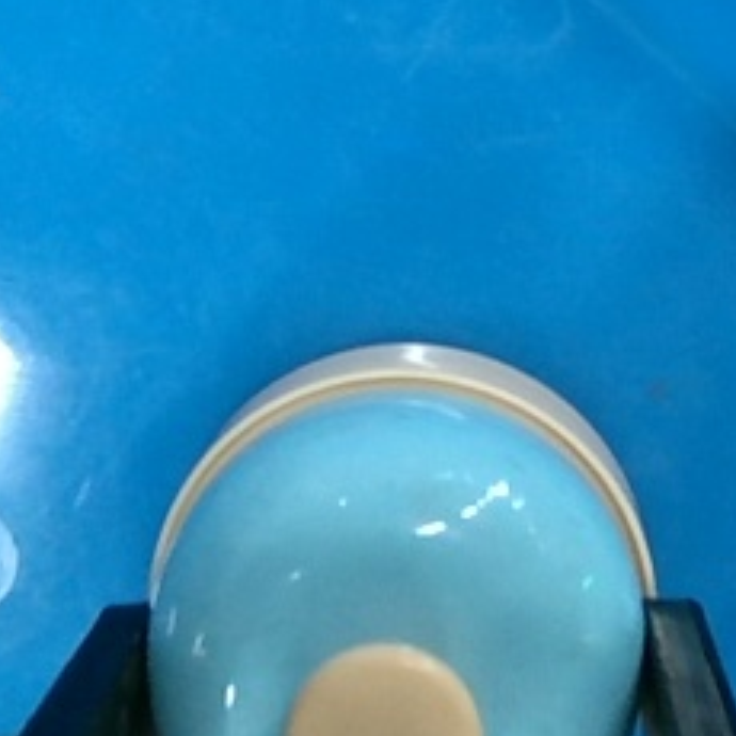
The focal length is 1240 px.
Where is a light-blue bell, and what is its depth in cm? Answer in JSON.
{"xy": [395, 664], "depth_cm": 12.5}
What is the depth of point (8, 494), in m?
0.17
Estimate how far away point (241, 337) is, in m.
0.17
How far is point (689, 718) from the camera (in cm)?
12.5
